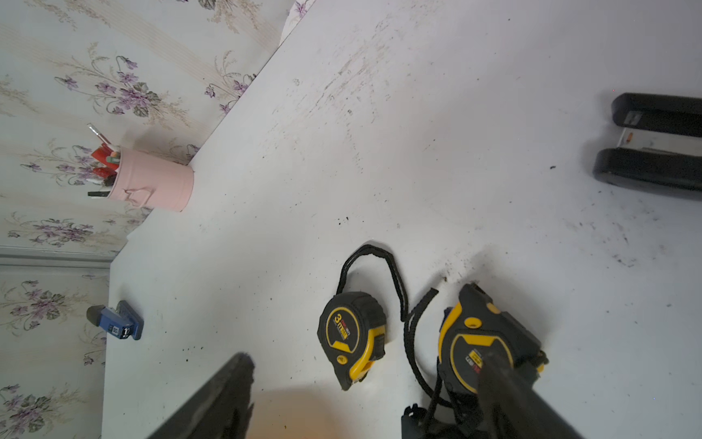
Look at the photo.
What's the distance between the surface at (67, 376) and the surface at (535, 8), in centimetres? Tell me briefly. Roughly 104.9 centimetres.
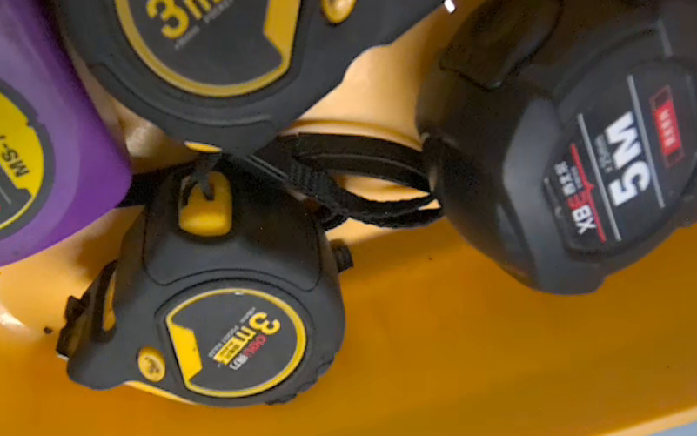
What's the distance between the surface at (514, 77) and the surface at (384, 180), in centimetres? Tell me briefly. Roughly 5.5 centimetres.
